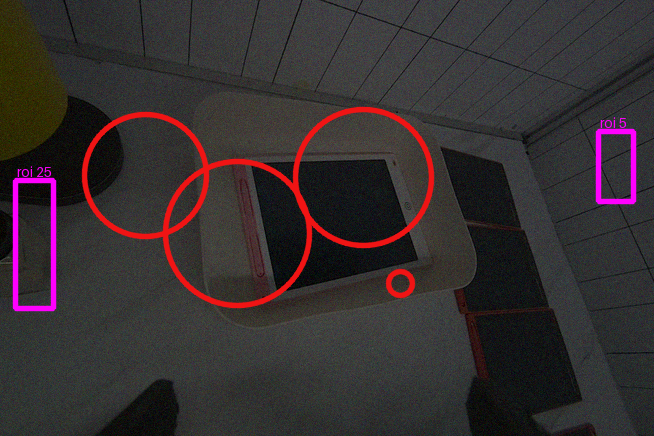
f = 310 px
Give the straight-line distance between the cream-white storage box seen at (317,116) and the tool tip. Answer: 0.383 m
